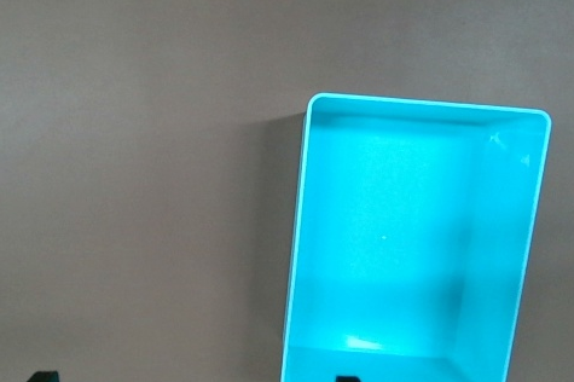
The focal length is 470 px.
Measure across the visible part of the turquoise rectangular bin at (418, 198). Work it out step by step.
True size ~ 25.0 cm
Opposite edges: (294, 240), (526, 262)
Size in pixels = sqrt((526 - 294)**2 + (262 - 240)**2) = 233 px
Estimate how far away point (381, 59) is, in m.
0.55
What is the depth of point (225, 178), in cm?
57.2
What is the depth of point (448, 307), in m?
0.59
